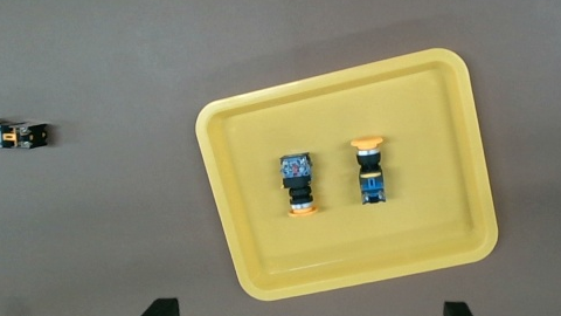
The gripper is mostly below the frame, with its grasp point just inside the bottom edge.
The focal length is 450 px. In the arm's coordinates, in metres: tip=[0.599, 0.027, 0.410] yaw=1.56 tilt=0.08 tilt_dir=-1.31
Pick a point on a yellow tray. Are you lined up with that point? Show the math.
Yellow tray: pixel (461, 135)
Spot straight below the gripper: (360, 153)
Offset right in the picture ≈ 0.121 m
Offset up in the picture ≈ 0.019 m
Picture right, in the arm's axes = (cos(yaw), sin(yaw)) = (cos(1.56), sin(1.56)) = (0.011, 1.000)
Picture up, in the arm's axes = (-sin(yaw), cos(yaw)) = (-1.000, 0.011)
Move = offset right × picture right + offset up × picture up = 0.121 × (0.011, 1.000) + 0.019 × (-1.000, 0.011) = (-0.018, 0.121) m
New position = tip + move = (0.599, 0.027) + (-0.018, 0.121) = (0.581, 0.148) m
Distance to move = √((-0.018)² + 0.121²) = 0.122 m
Lined up (within 0.02 m)? 0.122 ≥ 0.02, so no
